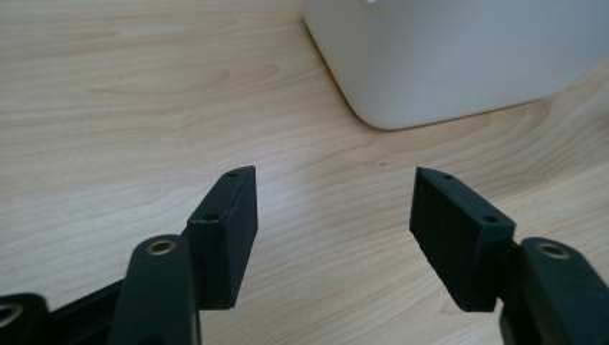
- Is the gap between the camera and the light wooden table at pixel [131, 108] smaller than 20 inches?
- yes
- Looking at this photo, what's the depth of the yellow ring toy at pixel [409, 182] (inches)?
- I can't answer that: there isn't a yellow ring toy in the photo.
